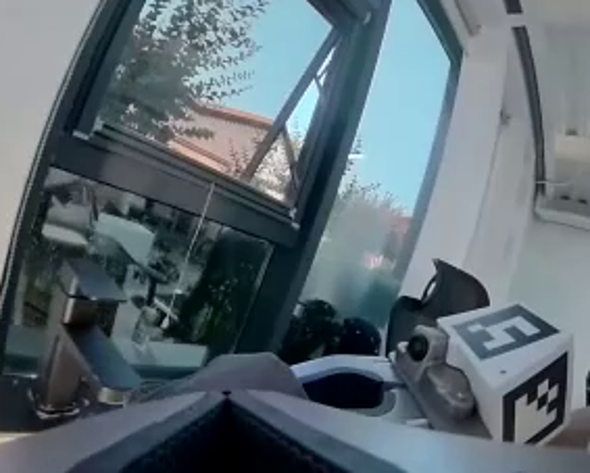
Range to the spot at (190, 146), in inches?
31.5 inches

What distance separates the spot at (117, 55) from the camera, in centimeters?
53.9 centimeters

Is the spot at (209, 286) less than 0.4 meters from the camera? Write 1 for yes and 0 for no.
0

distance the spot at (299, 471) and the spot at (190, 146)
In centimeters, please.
83.6 centimeters

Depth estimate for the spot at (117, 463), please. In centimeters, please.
5.4 centimeters

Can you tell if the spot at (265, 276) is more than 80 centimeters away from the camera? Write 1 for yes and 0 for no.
1

